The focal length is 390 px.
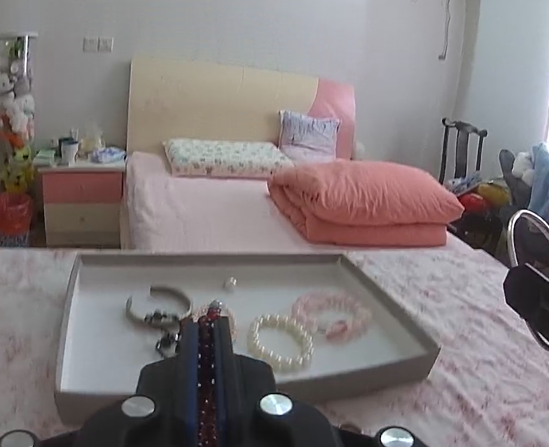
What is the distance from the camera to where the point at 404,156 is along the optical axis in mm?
2989

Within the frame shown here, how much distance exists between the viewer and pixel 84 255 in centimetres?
38.1

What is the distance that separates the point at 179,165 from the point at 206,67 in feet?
2.30

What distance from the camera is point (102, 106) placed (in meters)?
2.04

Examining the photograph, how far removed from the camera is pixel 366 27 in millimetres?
2476

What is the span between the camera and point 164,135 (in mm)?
2157

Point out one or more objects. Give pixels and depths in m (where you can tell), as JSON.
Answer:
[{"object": "silver cuff", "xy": [159, 305], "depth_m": 0.375}, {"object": "pink bead bracelet", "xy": [331, 312]}, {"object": "dark red bead strand", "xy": [207, 429]}, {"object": "grey tray", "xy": [376, 315], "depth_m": 0.416}, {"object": "white pearl bracelet", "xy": [280, 340]}]

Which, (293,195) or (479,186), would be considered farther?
(479,186)

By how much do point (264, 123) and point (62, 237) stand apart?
1368mm

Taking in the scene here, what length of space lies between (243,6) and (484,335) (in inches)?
89.92

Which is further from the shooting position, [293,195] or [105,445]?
[293,195]

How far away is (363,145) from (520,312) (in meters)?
2.80

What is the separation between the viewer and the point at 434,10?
2.63 m

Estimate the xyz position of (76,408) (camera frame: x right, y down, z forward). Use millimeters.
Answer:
(-127, 123, 213)

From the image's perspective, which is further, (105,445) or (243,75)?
(243,75)

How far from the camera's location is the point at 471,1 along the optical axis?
104.19 inches

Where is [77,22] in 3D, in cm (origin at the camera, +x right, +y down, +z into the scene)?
(-106.6, -116.5, 180.3)

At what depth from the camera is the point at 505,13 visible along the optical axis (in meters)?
2.36
